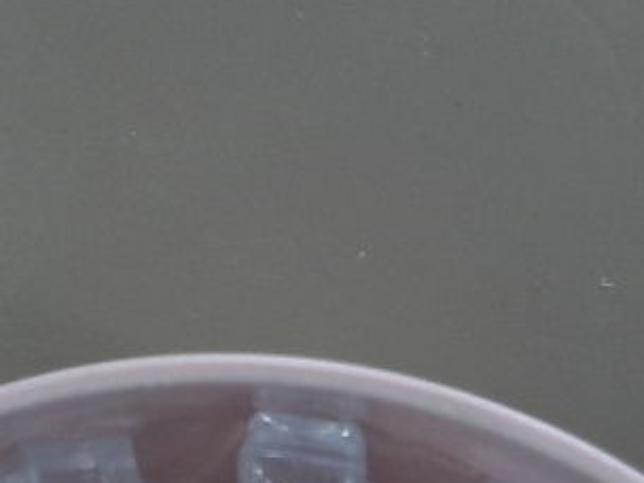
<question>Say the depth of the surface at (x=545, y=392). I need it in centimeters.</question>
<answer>~22.2 centimeters.</answer>
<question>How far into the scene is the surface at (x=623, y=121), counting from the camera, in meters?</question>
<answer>~0.225 meters.</answer>
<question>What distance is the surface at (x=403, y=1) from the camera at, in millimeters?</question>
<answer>~225 millimeters.</answer>
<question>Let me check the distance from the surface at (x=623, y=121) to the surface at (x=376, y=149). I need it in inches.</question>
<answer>~2.2 inches.</answer>
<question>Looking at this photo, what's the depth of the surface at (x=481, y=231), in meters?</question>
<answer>~0.223 meters.</answer>
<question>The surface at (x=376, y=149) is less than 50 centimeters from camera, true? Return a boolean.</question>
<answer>True</answer>
